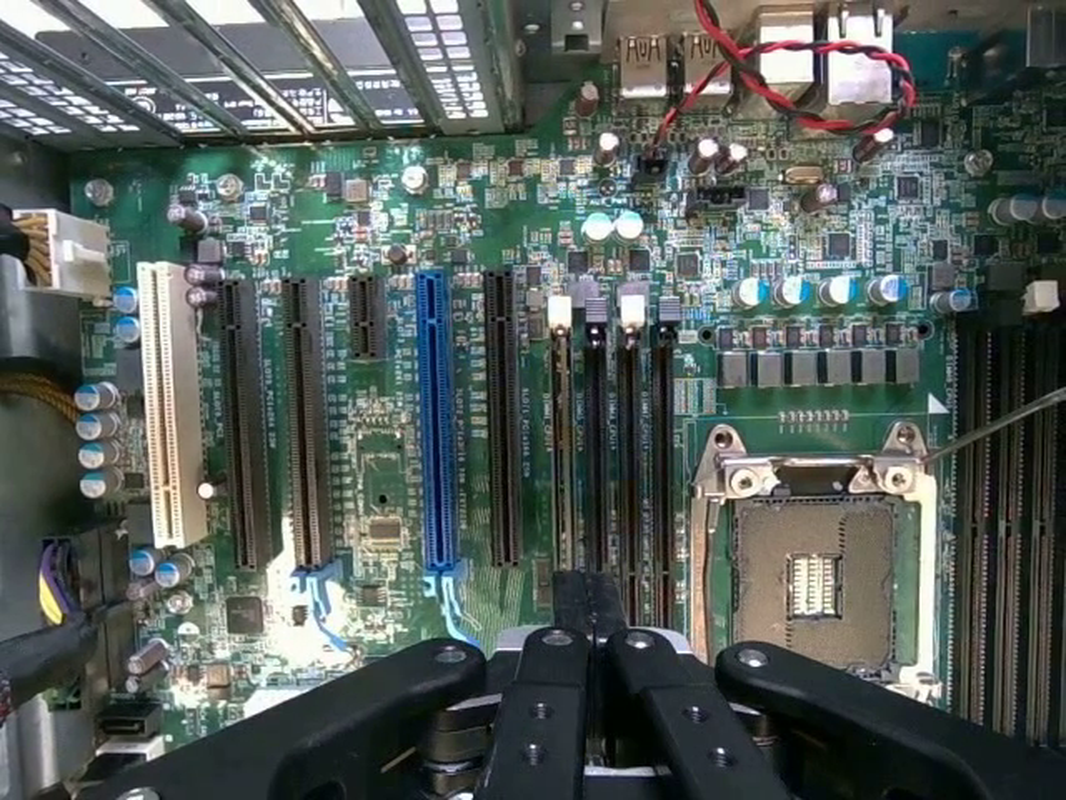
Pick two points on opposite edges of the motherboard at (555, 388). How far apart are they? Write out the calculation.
Real span ≈ 27.2 cm
Opposite edges: (86, 414), (955, 367)
Span in the image = sqrt((955 - 86)^2 + (414 - 367)^2) = 870 px
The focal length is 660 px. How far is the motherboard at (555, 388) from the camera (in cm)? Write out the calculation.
Depth = focal length * real span / span in the image = 660 * 27.2 / 870 = 20.6 cm
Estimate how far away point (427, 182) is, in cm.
20.4
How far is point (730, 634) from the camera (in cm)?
20.8
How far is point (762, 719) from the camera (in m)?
0.099
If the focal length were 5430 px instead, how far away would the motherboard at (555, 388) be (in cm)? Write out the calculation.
Depth = focal length * real span / span in the image = 5430 * 27.2 / 870 = 169.8 cm
